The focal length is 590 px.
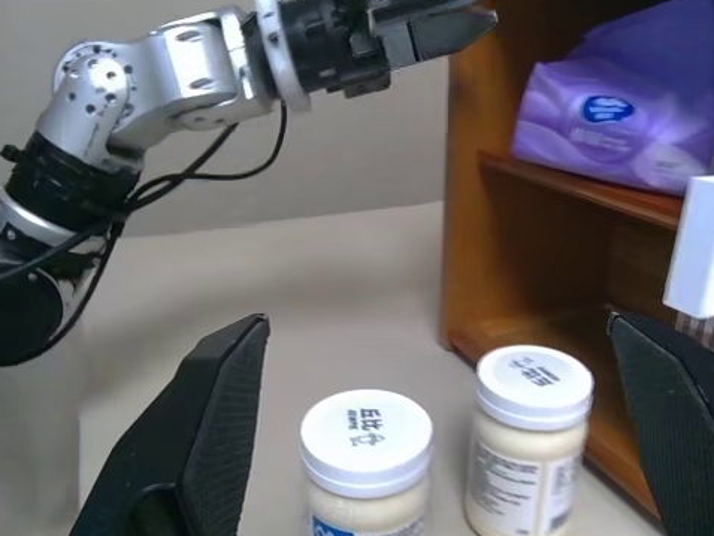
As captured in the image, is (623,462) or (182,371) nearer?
(182,371)

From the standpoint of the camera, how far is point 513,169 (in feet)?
1.243

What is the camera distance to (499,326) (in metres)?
0.467

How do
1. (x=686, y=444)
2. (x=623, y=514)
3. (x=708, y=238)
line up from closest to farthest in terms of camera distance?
(x=686, y=444)
(x=708, y=238)
(x=623, y=514)

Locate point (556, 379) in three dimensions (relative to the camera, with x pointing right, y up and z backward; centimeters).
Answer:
(9.5, -5.3, -27.2)

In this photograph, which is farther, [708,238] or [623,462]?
[623,462]

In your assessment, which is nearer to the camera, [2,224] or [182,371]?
[182,371]

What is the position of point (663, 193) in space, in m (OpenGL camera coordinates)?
(0.155, 0.038, -0.290)

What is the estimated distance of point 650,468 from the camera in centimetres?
8.7

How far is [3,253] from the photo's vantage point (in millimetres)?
339

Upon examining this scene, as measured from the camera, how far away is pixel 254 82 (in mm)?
328

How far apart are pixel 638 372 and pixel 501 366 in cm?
19.5

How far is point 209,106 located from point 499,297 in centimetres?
26.1

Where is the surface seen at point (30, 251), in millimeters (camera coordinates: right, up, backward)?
(-184, 9, -341)

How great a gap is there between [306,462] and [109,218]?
20.7 cm

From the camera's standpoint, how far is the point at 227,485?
8.3 centimetres

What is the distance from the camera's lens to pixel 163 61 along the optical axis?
320mm

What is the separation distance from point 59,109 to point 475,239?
0.281 metres

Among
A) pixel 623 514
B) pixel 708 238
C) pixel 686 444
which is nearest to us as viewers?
pixel 686 444

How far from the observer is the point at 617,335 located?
0.104 m

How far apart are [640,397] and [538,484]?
0.641 feet

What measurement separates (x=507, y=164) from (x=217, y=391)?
336 millimetres

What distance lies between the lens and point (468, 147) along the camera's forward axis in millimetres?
416
